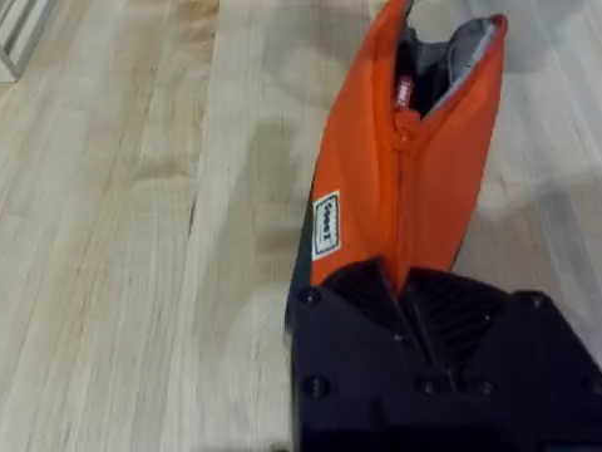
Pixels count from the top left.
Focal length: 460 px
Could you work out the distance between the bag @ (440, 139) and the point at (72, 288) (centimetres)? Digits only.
23.6
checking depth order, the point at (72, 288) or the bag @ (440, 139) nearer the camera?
bag @ (440, 139)
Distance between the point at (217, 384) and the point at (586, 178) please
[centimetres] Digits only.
27.4
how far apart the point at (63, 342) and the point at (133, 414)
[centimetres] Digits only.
6.5
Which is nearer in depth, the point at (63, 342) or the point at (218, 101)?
point at (63, 342)
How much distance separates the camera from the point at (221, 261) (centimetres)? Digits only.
29.0
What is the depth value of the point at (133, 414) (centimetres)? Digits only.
24.5
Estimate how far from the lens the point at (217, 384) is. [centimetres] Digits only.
25.2
